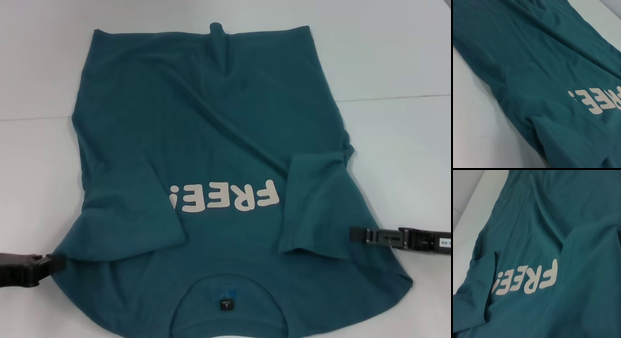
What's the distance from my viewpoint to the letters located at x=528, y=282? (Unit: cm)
Around 35.9 centimetres.
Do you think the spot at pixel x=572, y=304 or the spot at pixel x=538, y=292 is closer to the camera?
The spot at pixel x=572, y=304.
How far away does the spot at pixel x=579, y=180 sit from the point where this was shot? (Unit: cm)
Around 41.4 centimetres.
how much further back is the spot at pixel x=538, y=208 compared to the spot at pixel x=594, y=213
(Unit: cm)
Around 13.5 centimetres.
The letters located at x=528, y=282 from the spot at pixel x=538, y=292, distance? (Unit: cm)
Around 3.7 centimetres.
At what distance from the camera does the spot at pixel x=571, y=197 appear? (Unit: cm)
Around 40.4 centimetres.
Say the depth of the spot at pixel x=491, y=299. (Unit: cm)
Around 41.2 centimetres.
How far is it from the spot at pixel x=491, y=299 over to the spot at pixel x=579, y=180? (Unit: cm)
Around 28.6 centimetres.
